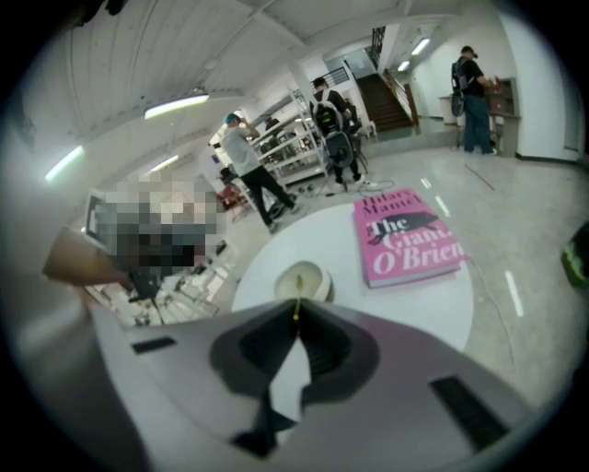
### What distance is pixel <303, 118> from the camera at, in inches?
85.4 inches

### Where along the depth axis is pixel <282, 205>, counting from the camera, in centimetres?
237.0 centimetres

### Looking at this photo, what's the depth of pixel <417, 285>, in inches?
6.6 inches

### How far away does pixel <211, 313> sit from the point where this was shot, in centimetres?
135.5 centimetres

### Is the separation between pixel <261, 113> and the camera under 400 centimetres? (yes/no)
yes

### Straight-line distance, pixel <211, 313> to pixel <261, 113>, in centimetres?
364.8 centimetres

